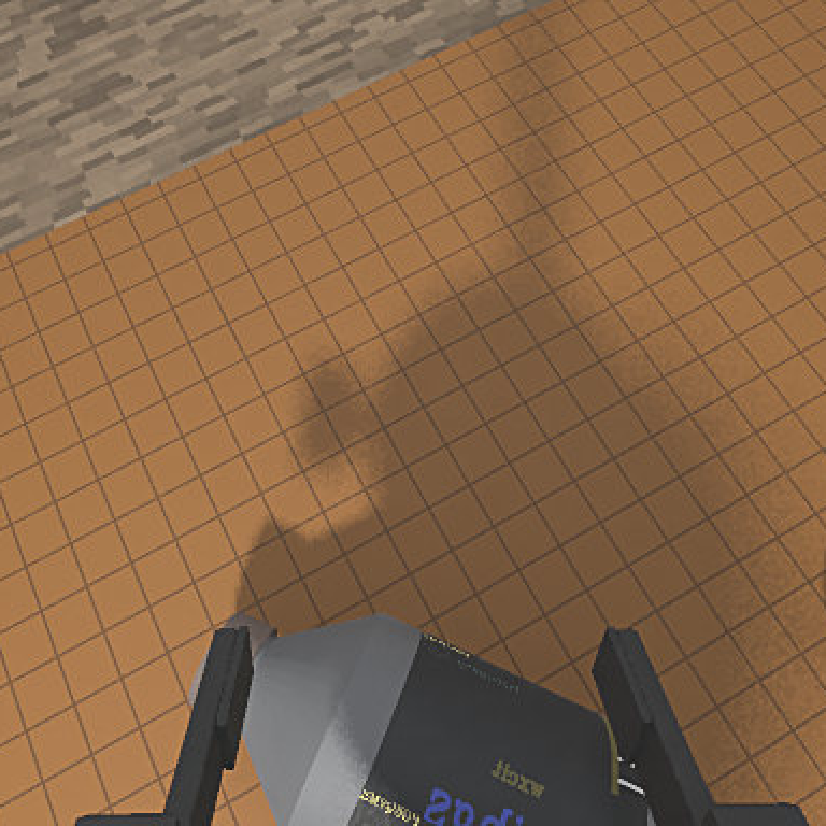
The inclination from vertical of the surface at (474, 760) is 68°.
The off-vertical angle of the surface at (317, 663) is 41°.
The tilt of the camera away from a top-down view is 16°.
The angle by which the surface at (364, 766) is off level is 1°.
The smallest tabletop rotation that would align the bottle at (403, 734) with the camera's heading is 63°.
